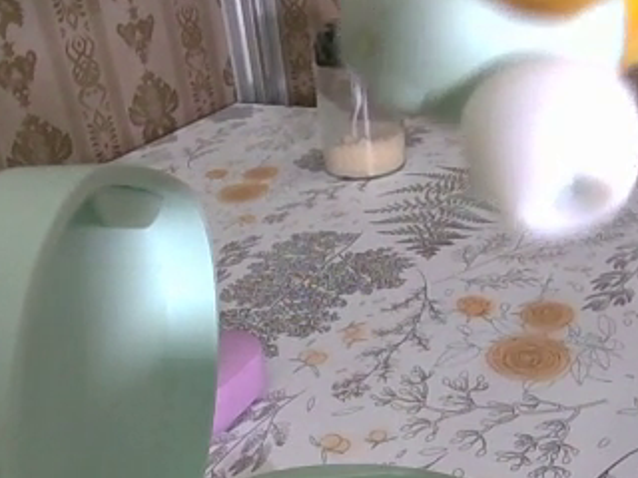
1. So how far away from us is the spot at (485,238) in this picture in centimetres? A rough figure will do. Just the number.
49
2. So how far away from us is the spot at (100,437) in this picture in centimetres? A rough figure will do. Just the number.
7
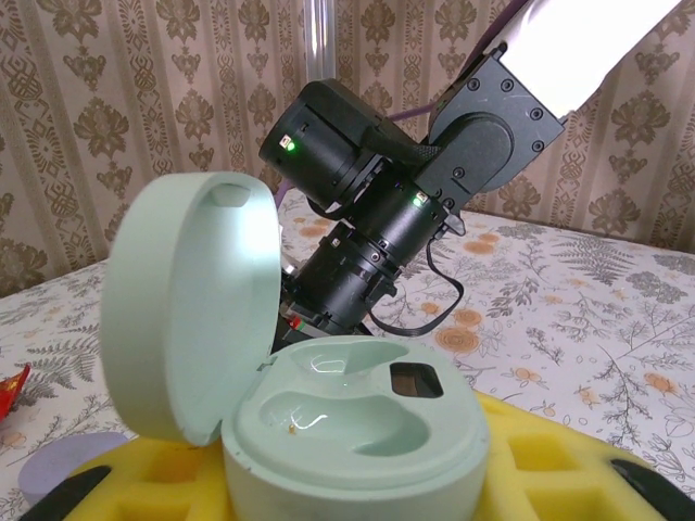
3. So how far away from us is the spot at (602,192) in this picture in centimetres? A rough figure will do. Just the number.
64
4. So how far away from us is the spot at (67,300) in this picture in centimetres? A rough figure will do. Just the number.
46
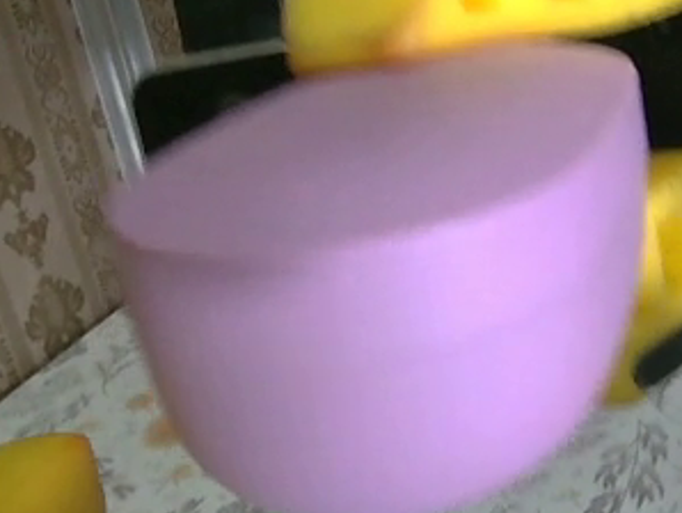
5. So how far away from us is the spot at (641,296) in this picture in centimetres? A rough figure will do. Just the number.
11
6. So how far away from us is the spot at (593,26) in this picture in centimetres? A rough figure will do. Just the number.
10
